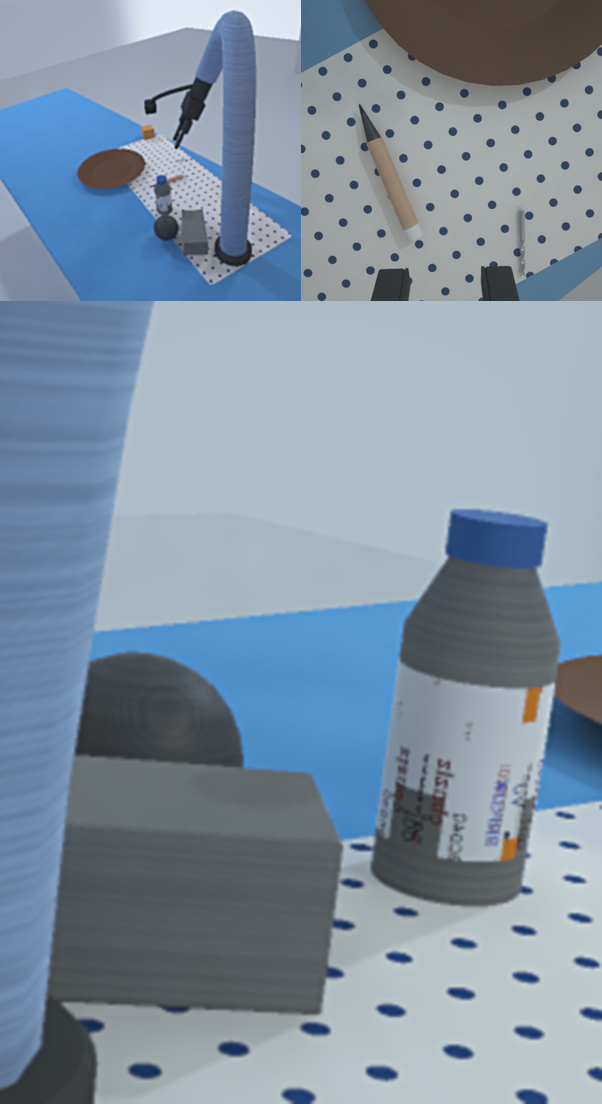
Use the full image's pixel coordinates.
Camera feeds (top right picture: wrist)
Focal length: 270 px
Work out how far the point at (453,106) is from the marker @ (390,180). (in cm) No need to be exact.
Around 9 cm.
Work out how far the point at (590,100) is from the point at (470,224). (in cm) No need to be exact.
Around 16 cm.
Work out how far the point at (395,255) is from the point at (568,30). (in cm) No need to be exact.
Around 25 cm.
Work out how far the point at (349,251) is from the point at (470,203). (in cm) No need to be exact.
Around 12 cm.
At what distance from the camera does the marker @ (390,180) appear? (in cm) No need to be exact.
I'd say 23 cm.
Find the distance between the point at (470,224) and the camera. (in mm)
Its depth is about 249 mm.
